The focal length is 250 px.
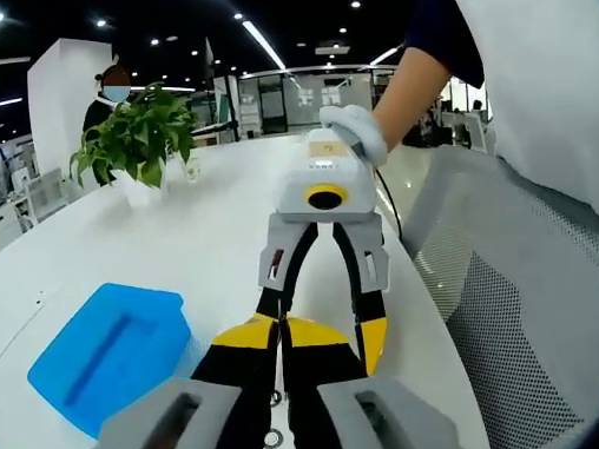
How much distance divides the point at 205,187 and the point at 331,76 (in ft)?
18.429

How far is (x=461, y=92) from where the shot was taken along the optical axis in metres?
3.896

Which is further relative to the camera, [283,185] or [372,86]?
[372,86]

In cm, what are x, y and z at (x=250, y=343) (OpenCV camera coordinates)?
(-1.8, 4.7, 8.9)

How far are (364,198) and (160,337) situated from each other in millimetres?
203

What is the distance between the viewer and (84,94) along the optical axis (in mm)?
1945

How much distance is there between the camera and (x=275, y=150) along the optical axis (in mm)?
1210

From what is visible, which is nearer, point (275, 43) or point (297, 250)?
point (297, 250)

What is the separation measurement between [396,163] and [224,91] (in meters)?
3.286

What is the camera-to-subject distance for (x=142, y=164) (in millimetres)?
526

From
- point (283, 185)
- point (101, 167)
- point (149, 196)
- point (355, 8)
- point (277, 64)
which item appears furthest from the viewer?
point (277, 64)

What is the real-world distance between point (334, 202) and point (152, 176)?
554 mm

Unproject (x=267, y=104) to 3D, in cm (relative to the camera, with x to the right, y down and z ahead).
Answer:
(-71.7, -278.0, 525.5)

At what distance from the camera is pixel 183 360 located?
0.200 metres

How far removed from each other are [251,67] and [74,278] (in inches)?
233.02

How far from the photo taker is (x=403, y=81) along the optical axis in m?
0.255

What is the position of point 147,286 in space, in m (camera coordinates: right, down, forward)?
(-0.214, 0.094, 0.301)

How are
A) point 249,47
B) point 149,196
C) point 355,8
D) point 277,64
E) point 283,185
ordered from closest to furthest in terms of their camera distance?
point 283,185 → point 149,196 → point 355,8 → point 249,47 → point 277,64

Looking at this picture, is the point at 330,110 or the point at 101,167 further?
the point at 101,167

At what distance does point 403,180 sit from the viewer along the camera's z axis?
323.9 cm

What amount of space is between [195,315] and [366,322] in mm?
193

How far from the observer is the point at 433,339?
7.93 inches

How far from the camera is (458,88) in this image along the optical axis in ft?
13.033
